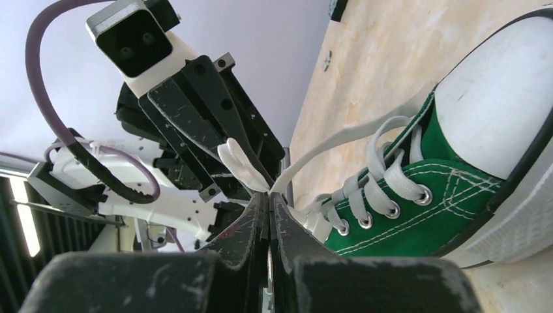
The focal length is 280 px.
Operator: Please tell me whether point (368, 114) or point (358, 74) is farther from the camera. Format: JSON
Robot: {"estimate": "point (358, 74)"}
Operator: Please tell me whether point (529, 15) or point (231, 92) is farther from the camera. Format: JSON
Robot: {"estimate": "point (231, 92)"}
Operator: Please tell me whether point (349, 14) or point (460, 174) is farther from the camera. Format: JSON
Robot: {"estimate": "point (349, 14)"}
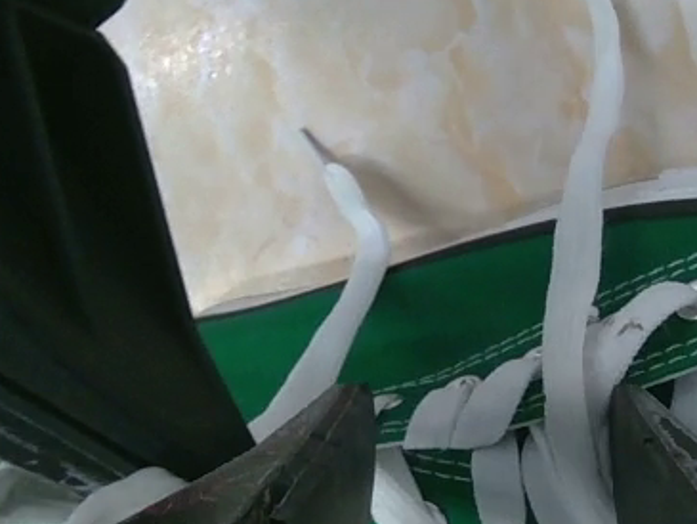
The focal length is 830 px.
Operator: Please tell me whether point (4, 385) or point (533, 23) is farther from the camera. Format: JSON
Robot: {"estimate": "point (533, 23)"}
Operator: Please tell me whether point (31, 21) or point (587, 234) is farther from the camera. Format: JSON
Robot: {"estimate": "point (587, 234)"}
Operator: Please tell me whether point (629, 475) or point (472, 77) is farther from the camera. Format: JSON
Robot: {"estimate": "point (472, 77)"}
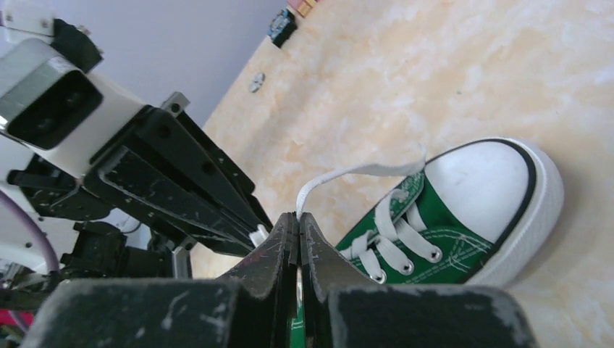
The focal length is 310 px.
Operator: Please tell me whether point (368, 74) or point (482, 160) is farther from the camera. Format: JSON
Robot: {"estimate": "point (368, 74)"}
Operator: Please tell me whether point (159, 246) or point (514, 190) is farther from the camera. Format: JSON
Robot: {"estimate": "point (159, 246)"}
Operator: Please tell me whether point (369, 289) or point (43, 86) is farther from the camera. Format: JSON
Robot: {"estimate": "point (43, 86)"}
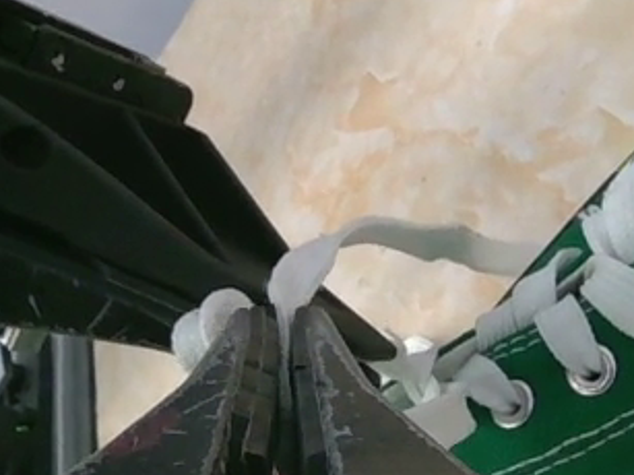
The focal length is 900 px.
Operator: Please tell me whether point (405, 445) or point (442, 337) is farther from the camera. Format: JSON
Robot: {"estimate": "point (442, 337)"}
Operator: Please tell me whether point (44, 168) or point (585, 182) is farther from the camera. Format: JSON
Robot: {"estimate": "point (585, 182)"}
Operator: Please tell me whether point (463, 79) or point (120, 207) is farther from the camera. Format: JSON
Robot: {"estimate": "point (463, 79)"}
